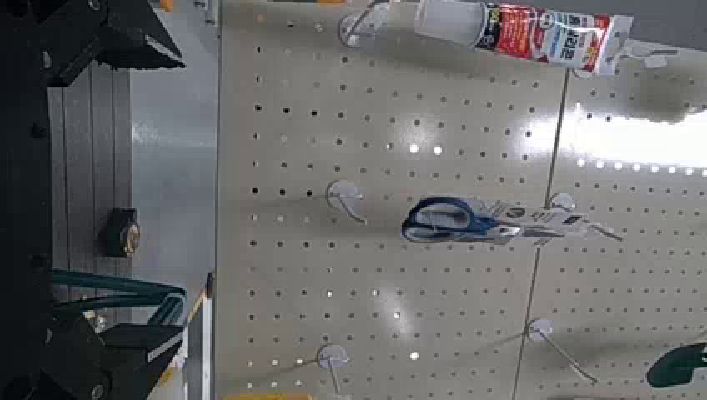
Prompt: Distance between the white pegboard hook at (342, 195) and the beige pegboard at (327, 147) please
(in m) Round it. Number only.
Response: 0.06

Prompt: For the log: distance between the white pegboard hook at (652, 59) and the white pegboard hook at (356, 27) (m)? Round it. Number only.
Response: 0.30

